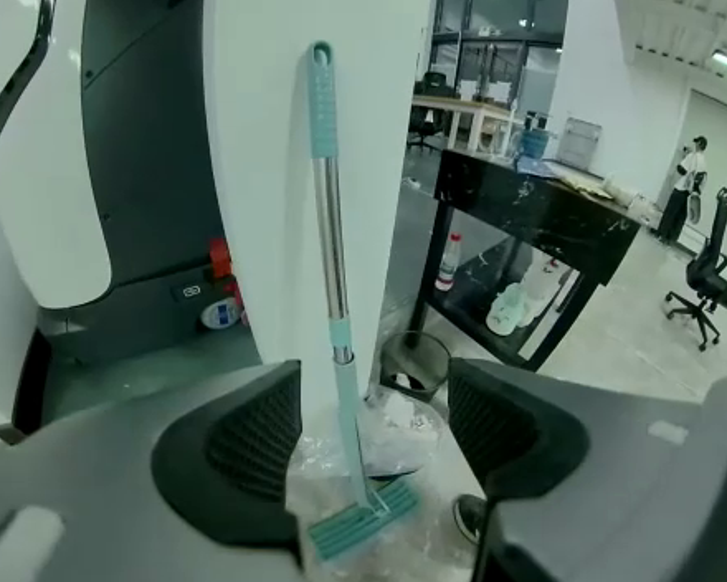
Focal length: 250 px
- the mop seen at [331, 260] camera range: 23.2 cm
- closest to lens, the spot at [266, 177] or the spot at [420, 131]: The spot at [266, 177]
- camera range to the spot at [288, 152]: 19.0 cm
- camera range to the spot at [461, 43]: 381.5 cm
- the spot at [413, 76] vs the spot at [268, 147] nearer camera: The spot at [268, 147]
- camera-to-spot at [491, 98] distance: 407.1 cm
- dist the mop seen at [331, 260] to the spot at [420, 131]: 347.1 cm
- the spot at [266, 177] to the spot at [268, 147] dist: 2.6 cm
